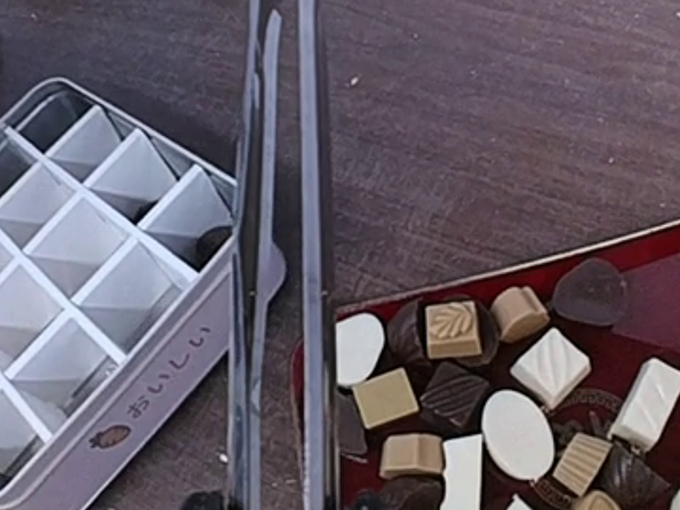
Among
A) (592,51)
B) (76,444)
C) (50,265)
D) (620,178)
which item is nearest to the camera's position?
(76,444)

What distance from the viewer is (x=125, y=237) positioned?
288 mm

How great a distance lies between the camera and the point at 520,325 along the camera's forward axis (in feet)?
0.893

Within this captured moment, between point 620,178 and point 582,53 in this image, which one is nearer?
point 620,178

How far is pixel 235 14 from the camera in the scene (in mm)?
432

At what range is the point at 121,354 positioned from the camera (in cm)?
25.8

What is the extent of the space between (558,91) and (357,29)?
13.8cm

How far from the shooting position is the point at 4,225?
11.87 inches

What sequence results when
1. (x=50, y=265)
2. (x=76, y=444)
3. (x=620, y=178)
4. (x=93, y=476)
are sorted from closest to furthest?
(x=76, y=444) → (x=93, y=476) → (x=50, y=265) → (x=620, y=178)

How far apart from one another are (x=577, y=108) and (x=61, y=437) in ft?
1.023

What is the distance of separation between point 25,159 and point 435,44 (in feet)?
0.852

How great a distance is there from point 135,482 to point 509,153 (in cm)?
25.5

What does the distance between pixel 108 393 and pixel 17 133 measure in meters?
0.177

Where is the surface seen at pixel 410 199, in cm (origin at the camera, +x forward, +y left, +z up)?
(33.5, -3.7, 2.9)

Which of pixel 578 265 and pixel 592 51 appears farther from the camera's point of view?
pixel 592 51

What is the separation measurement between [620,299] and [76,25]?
0.439 meters

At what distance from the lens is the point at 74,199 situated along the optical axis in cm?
29.4

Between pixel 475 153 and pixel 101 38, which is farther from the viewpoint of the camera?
pixel 101 38

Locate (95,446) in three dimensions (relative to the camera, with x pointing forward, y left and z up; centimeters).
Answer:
(25.6, 10.3, -8.5)

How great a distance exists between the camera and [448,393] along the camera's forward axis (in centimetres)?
26.4

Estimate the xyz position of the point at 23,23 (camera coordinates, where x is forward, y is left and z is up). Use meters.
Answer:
(0.481, 0.273, 0.196)

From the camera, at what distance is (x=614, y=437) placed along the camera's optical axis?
0.256 metres

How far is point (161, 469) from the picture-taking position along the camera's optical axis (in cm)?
28.6
